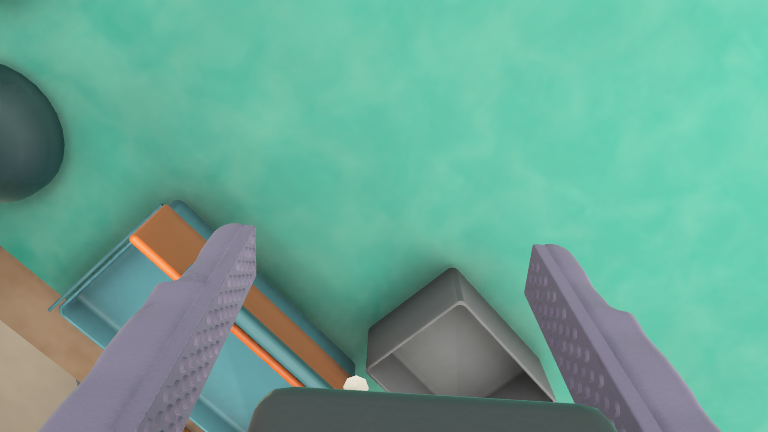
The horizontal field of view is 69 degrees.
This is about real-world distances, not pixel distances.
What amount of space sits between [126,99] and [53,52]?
6.0cm

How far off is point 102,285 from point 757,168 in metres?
0.551

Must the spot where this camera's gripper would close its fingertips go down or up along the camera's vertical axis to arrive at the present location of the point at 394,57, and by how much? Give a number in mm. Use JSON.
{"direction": "up", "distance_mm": 131}

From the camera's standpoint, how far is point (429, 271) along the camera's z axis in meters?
0.483

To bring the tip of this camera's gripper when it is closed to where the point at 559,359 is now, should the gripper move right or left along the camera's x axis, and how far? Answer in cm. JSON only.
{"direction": "right", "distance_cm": 3.9}

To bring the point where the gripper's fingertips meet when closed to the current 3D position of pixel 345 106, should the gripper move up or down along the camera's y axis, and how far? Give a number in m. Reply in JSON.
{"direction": "up", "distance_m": 0.097}

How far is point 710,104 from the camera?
1.408 feet

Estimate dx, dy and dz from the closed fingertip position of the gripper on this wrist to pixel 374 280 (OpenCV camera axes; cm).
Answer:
(-1.1, 4.3, 31.8)

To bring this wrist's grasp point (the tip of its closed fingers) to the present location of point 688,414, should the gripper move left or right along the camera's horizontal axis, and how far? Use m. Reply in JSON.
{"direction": "right", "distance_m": 0.050}

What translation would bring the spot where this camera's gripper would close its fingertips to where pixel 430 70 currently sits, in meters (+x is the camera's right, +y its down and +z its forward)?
(0.032, -0.122, 0.254)

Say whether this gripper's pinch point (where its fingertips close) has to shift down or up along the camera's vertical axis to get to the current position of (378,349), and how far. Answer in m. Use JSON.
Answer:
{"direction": "down", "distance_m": 0.095}

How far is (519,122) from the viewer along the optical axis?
1.429ft

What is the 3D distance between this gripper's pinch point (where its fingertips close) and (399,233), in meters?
0.302

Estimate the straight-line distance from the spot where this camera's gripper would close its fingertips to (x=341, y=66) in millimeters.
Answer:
284

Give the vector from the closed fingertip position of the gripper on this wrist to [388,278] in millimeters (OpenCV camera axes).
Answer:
(1, 41, 318)

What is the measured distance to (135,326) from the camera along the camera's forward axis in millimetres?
111

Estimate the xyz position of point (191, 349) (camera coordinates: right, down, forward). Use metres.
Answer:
(-0.038, 0.026, 0.111)

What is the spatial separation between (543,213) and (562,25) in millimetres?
147

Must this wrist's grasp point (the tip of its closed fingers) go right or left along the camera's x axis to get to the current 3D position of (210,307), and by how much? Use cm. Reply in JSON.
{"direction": "left", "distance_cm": 4.0}

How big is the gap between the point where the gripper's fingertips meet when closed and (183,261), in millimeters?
204
